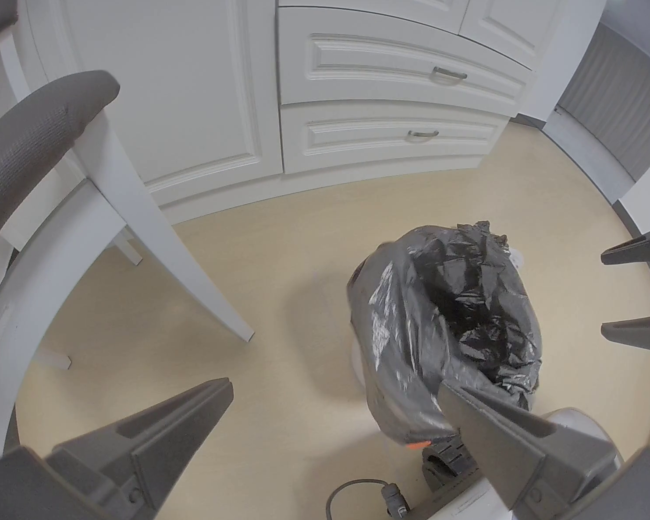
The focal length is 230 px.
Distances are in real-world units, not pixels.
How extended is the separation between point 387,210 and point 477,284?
415 millimetres

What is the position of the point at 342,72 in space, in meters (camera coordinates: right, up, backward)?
(0.032, 0.369, -0.374)

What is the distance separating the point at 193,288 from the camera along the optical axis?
0.213m

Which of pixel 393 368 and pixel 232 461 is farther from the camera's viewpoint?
pixel 232 461

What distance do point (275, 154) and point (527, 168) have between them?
130.2 cm

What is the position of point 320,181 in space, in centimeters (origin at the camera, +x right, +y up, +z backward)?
(-1.3, 22.4, -62.8)

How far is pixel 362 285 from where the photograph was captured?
0.217 metres

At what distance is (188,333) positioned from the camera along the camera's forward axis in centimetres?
41.4

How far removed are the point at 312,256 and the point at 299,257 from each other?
0.030 meters

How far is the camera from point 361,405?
1.198 feet

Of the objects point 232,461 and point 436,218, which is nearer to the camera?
point 232,461

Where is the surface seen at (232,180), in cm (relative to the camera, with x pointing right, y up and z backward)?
(-22.1, 19.3, -51.2)

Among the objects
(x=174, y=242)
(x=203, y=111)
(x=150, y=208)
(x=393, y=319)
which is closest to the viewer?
(x=150, y=208)

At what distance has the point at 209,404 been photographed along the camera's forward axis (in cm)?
7.3

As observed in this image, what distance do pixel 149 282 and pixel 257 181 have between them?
0.365 metres

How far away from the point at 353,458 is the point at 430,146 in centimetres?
82.1

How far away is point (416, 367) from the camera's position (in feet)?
0.605

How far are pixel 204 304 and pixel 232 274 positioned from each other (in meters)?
0.258

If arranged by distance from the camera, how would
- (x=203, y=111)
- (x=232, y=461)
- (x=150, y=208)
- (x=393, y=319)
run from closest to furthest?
(x=150, y=208), (x=393, y=319), (x=232, y=461), (x=203, y=111)

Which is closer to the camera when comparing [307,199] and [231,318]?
[231,318]

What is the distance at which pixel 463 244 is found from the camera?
9.90 inches

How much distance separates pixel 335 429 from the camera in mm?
341

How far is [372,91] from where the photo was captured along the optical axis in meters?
0.423
